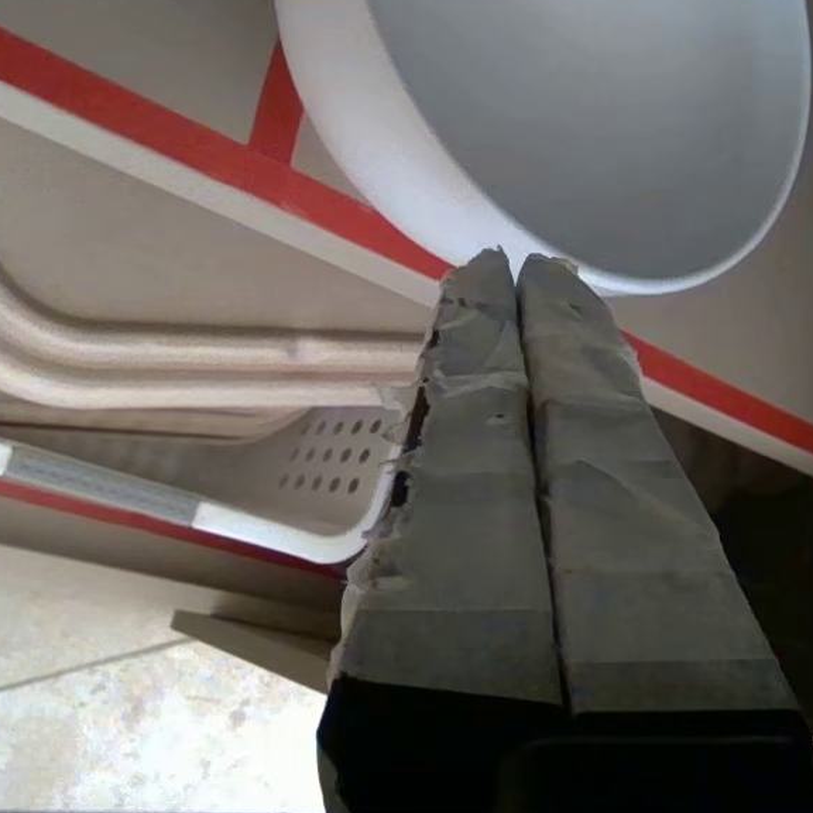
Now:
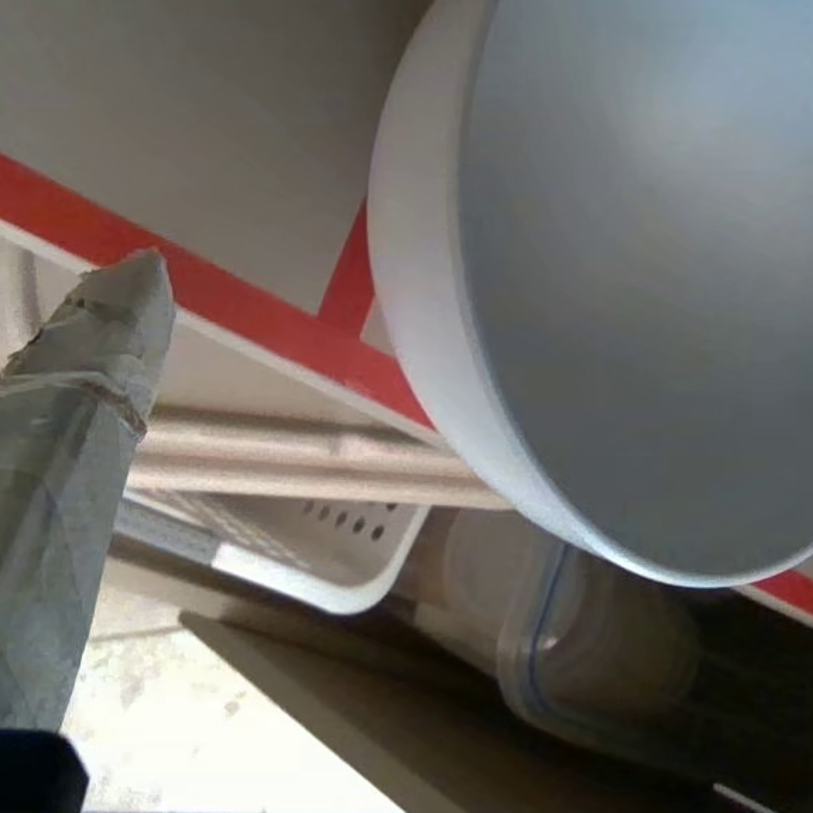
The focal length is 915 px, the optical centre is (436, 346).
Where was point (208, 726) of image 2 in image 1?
[214, 740]
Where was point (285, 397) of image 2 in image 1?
[237, 301]
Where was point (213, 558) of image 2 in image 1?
[193, 518]
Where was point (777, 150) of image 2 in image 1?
out of view
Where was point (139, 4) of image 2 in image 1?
out of view
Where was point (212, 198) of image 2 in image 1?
[134, 36]
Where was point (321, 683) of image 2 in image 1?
[319, 650]
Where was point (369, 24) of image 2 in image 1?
out of view
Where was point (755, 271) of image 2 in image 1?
[640, 62]
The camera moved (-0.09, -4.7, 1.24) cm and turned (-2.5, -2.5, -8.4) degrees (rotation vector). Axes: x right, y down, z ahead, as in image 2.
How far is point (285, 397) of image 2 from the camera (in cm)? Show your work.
Match in image 1: (237, 301)
Lens distortion: small
With the camera's turn undone = (237, 301) rotated by (2.5, 2.5, 8.4) degrees = (289, 236)
Shift in y = 236 - 397 = -161 px
Pixels from centre = 236 - 346 = -110 px
Depth = (focal length * move down - pixels from centre * move ahead) / shift = (915 * (-4.7) - (-110) * 1.24) / (-161) = (-4300.5 - (-136.4)) / (-161) = -4164.1 / (-161) = 25.9 cm
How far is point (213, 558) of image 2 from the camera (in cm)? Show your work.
Match in image 1: (193, 518)
Lens distortion: small
With the camera's turn undone = (193, 518) rotated by (2.5, 2.5, 8.4) degrees = (217, 442)
Shift in y = 442 - 558 = -116 px
Pixels from centre = 442 - 346 = 96 px
Depth = (focal length * move down - pixels from centre * move ahead) / shift = (915 * (-4.7) - 96 * 1.24) / (-116) = (-4300.5 - 119.04) / (-116) = -4419.54 / (-116) = 38.1 cm
